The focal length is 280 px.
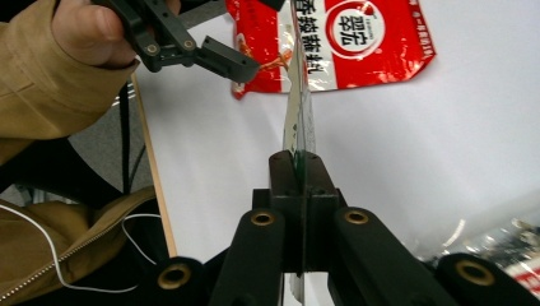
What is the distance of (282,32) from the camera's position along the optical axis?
31.8cm

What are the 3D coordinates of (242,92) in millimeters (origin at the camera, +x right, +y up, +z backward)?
(-29, 66, -303)

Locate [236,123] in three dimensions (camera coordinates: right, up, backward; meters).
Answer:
(-0.036, 0.032, -0.297)

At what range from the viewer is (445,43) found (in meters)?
0.288

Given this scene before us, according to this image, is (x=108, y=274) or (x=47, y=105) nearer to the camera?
(x=47, y=105)

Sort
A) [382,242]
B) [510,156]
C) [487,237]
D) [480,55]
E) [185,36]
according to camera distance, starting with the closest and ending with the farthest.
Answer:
1. [382,242]
2. [185,36]
3. [487,237]
4. [510,156]
5. [480,55]

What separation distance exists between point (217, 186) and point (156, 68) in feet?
0.438

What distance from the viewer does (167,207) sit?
0.910ft

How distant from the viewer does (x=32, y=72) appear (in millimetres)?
224

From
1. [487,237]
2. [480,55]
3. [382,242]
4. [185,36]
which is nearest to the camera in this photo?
[382,242]

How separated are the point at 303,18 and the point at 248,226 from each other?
1.043ft

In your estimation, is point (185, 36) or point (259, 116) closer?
point (185, 36)

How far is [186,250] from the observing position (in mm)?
258

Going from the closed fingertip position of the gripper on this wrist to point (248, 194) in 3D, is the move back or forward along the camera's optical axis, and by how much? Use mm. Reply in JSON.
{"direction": "forward", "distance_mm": 153}

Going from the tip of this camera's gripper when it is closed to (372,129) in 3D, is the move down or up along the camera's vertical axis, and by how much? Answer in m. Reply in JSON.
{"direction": "up", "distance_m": 0.029}

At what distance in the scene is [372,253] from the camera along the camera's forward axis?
58mm

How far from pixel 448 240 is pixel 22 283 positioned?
371 mm

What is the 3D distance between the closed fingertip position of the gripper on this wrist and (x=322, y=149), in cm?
16.2

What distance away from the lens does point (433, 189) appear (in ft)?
0.776

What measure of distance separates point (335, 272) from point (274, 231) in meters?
0.022

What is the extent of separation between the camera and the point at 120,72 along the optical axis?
0.261m

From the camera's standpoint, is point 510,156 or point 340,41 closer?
point 510,156

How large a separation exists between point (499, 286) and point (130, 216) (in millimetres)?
351

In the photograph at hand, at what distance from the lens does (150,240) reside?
13.40 inches

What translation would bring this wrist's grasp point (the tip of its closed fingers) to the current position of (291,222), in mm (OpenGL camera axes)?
(-3, -13, 34)

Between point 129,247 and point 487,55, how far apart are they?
0.449 m

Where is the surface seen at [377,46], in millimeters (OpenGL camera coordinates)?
(116, 114, -296)
